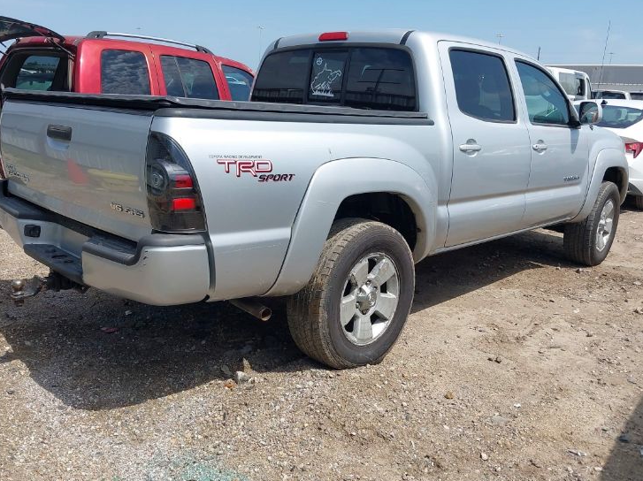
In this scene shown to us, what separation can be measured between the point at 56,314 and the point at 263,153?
236 centimetres

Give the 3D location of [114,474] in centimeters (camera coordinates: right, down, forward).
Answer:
(-90, 102, 273)

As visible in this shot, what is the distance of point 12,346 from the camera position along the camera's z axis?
152 inches

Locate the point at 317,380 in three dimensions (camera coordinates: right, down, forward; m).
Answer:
(-0.03, 0.80, 3.57)

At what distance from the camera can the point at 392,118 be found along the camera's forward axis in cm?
369

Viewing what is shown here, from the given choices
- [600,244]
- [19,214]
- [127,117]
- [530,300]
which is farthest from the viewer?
[600,244]

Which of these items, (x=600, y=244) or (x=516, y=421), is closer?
(x=516, y=421)

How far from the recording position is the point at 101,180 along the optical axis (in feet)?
9.95

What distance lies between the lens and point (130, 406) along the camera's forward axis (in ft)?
10.7

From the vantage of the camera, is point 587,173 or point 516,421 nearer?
point 516,421

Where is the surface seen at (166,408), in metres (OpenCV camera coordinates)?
(-0.81, 0.87, 3.27)

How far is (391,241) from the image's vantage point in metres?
3.72

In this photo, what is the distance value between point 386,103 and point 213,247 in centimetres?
197

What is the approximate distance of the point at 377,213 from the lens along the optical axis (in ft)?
13.6

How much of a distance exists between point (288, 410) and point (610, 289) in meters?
3.71

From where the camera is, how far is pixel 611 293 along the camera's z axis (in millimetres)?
5589

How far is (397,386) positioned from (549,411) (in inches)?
32.9

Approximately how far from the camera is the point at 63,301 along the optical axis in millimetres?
4647

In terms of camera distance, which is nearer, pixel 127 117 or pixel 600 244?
pixel 127 117

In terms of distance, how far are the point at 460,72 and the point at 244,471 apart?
2994mm

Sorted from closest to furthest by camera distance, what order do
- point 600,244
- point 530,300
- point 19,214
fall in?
point 19,214, point 530,300, point 600,244

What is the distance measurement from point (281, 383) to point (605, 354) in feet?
7.40

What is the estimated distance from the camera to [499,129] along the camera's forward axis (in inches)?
179
